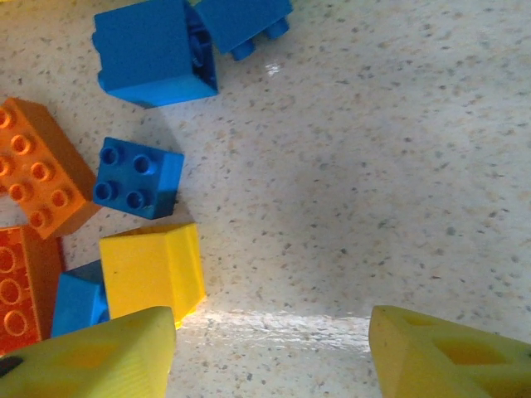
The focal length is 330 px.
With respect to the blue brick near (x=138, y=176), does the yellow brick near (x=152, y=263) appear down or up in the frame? Down
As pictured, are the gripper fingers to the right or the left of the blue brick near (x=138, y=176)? Right
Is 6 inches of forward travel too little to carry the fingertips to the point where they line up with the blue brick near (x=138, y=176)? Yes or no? No
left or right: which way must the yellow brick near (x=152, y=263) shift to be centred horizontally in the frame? Right
